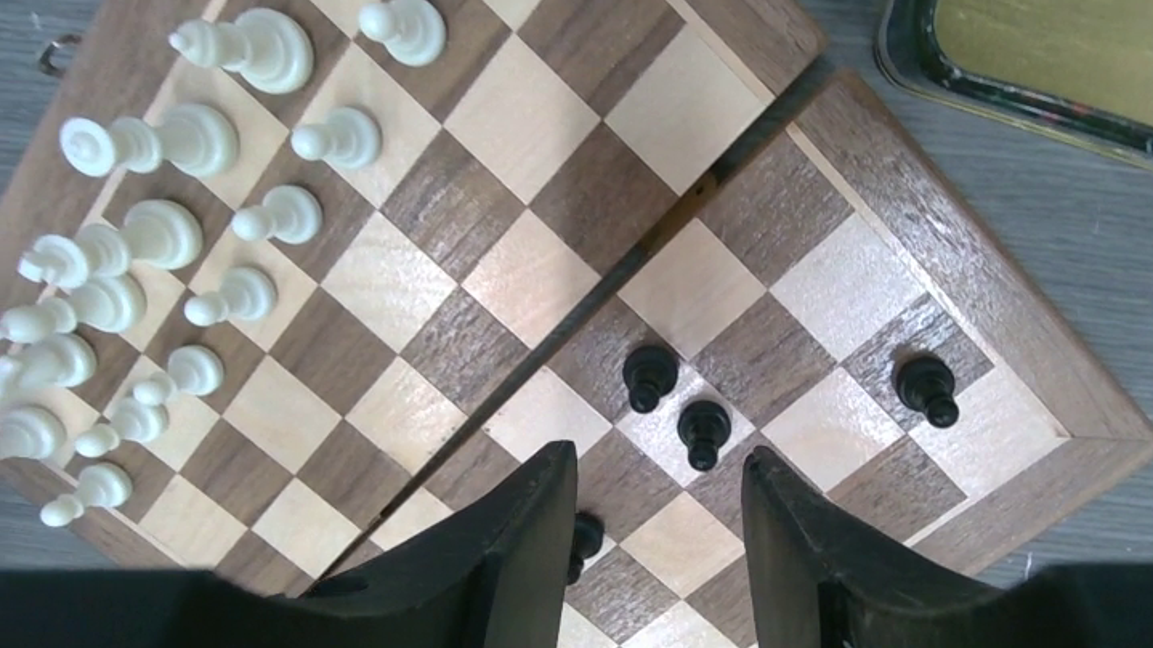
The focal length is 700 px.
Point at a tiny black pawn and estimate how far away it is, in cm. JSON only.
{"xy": [924, 385], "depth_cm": 18.6}
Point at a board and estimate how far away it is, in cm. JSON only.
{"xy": [603, 77], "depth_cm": 17.2}
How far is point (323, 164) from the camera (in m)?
0.19
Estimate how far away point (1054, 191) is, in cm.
19.8
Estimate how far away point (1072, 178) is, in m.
0.20
